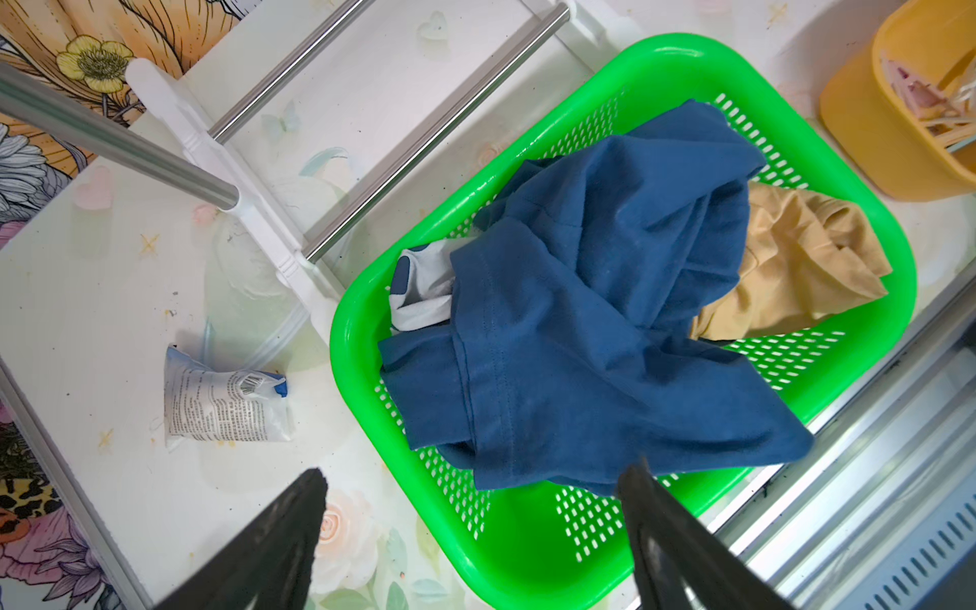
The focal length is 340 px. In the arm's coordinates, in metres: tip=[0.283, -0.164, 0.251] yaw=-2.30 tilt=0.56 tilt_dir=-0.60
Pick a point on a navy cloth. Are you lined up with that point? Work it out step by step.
Navy cloth: at (564, 382)
Spot straight below the gripper: (494, 394)
Error right in the image ≈ 0.044 m
Error up in the image ≈ 0.010 m
Image right, in the arm's axes = (cos(yaw), sin(yaw)) = (cos(-2.30), sin(-2.30)) = (-0.666, -0.746)
Image up, in the arm's axes = (-sin(yaw), cos(yaw)) = (0.746, -0.666)
Move = error right * image right + error up * image up = 0.044 * (-0.666, -0.746) + 0.010 * (0.746, -0.666) = (-0.022, -0.039) m
Goal = tip + move = (0.283, -0.164) + (-0.022, -0.039) = (0.261, -0.203) m
Distance to move = sqrt((-0.022)^2 + (-0.039)^2) = 0.045 m
Lined up (within 0.02 m)? 0.045 >= 0.02, so no
